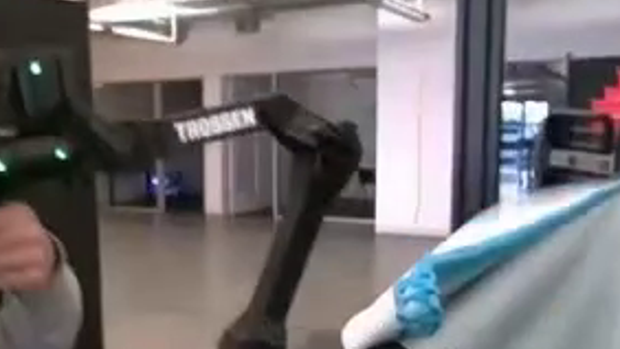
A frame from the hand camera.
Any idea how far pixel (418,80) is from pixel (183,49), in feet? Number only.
5.8

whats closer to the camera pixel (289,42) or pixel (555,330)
pixel (555,330)

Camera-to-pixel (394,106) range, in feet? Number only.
17.7

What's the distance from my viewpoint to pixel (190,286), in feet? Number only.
15.3

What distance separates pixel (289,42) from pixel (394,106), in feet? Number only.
3.0

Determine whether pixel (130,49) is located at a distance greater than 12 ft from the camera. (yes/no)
Yes

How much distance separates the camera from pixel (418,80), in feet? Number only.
17.7

